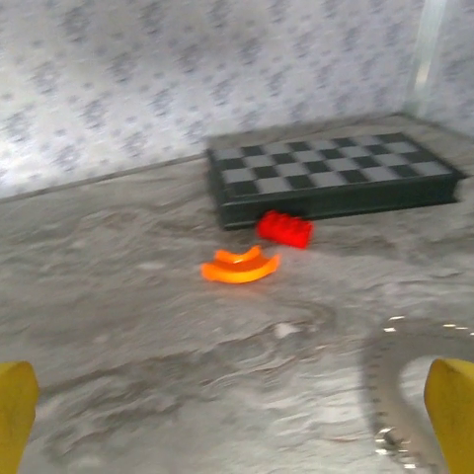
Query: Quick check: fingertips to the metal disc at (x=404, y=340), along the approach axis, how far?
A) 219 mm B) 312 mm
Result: A
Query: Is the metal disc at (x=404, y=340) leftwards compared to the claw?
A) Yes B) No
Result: B
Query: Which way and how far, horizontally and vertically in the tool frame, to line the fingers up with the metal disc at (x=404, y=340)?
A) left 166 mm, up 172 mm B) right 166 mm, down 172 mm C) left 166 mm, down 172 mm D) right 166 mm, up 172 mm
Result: B
